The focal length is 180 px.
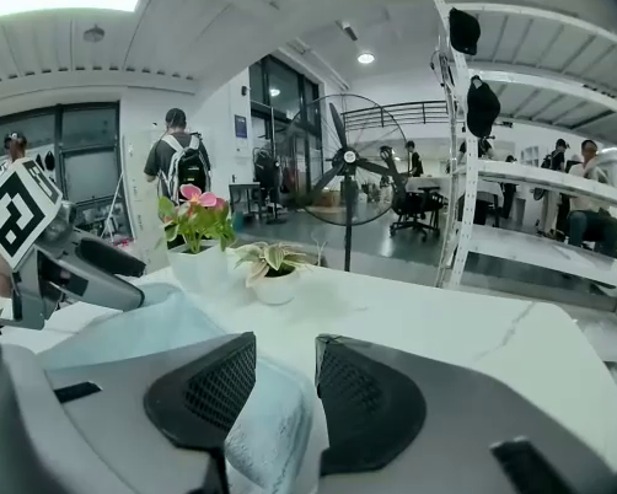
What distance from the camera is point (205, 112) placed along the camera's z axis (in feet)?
7.897

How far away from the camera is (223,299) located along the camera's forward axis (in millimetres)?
233

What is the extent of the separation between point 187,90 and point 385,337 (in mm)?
3681

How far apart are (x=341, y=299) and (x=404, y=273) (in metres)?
1.482

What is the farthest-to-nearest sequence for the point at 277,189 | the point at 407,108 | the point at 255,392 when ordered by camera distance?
1. the point at 407,108
2. the point at 277,189
3. the point at 255,392

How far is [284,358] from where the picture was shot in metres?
0.150

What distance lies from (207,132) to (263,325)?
3457 millimetres

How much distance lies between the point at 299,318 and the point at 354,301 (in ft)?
0.250

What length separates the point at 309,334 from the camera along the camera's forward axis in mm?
178

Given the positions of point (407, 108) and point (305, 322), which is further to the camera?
point (407, 108)

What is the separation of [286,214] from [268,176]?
94.9cm

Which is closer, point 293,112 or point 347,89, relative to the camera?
point 293,112

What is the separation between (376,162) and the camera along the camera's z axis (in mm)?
1017

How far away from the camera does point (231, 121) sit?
284.4cm

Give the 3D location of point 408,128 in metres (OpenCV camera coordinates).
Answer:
(3.333, -3.799, 5.140)

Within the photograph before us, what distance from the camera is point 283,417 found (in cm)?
9.9

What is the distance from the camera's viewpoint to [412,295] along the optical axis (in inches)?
9.47

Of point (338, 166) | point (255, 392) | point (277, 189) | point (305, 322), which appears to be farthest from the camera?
point (277, 189)

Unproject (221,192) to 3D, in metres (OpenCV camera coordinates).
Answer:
(-1.301, -0.836, 2.560)

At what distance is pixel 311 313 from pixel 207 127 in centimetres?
349.4

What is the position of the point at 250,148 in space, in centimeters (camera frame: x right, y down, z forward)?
(-113.3, -198.9, 332.4)

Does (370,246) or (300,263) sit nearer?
(300,263)

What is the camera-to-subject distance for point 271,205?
397.5 cm
